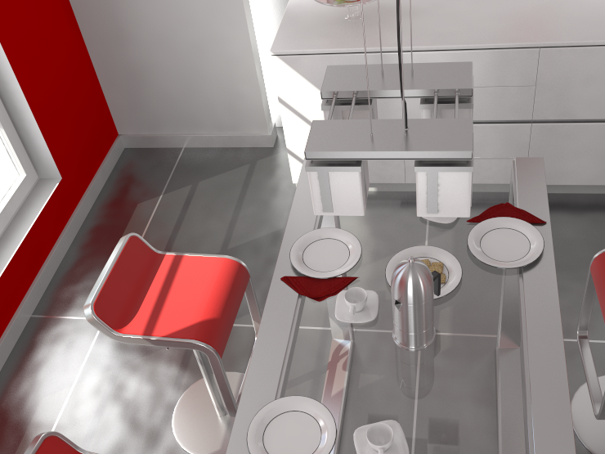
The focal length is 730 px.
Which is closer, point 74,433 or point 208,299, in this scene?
point 208,299

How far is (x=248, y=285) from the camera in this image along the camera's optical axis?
2.67 m

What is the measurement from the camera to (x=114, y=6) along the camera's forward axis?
153 inches

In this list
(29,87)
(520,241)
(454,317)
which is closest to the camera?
(454,317)

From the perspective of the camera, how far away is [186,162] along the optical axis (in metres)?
4.34

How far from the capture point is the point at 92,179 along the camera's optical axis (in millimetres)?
4175

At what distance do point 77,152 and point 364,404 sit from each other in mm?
2774

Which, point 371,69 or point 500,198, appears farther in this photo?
point 500,198

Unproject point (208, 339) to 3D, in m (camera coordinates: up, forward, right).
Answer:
(-0.37, 2.34, -0.30)

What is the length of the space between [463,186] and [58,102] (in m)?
3.00

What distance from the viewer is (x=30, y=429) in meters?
3.05

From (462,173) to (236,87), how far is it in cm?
297

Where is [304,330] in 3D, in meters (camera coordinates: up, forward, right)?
(-0.28, 1.96, 0.01)

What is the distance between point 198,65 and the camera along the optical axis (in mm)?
4059

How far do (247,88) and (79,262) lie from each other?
1324mm

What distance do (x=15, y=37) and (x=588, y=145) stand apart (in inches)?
108

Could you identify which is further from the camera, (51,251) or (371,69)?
(51,251)

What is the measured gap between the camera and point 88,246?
3882mm

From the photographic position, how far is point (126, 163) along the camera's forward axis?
14.5 feet

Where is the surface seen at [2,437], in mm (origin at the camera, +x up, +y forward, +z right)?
(-885, 3041, -1265)

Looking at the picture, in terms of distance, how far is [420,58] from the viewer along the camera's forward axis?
328 centimetres

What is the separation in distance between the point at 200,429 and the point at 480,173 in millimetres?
1518

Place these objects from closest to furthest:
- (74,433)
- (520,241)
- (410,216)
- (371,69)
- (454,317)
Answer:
(371,69)
(454,317)
(520,241)
(410,216)
(74,433)
